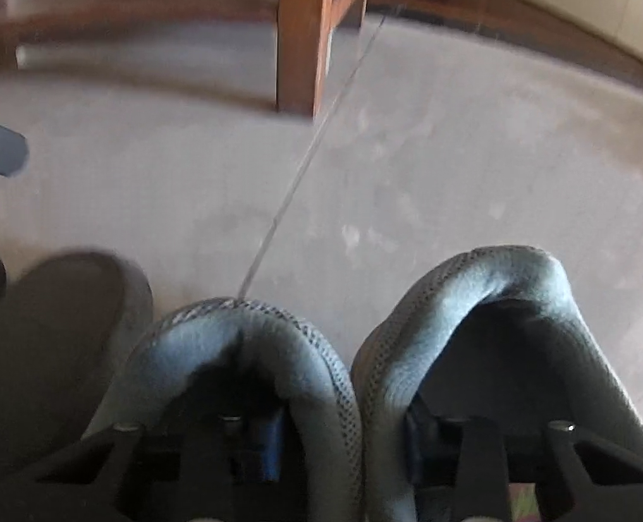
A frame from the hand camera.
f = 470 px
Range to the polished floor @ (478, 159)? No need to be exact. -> 41 centimeters.
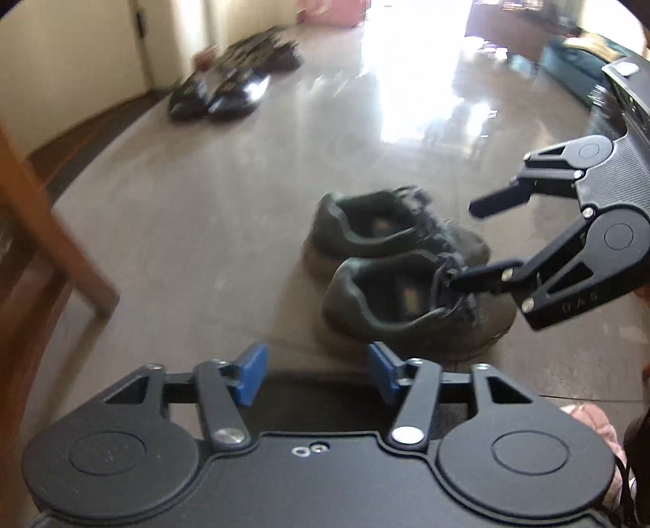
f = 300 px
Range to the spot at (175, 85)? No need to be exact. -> 59 centimeters.
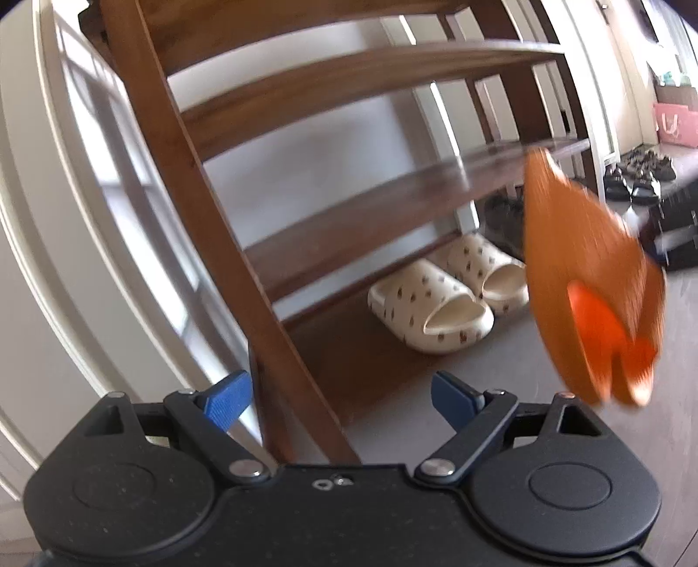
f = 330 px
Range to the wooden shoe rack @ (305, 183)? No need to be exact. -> 68 centimeters.
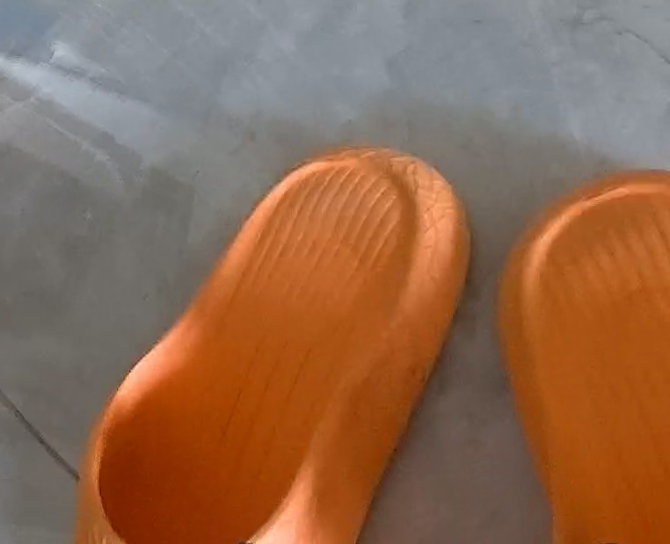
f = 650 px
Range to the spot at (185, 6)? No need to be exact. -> 38 centimeters.
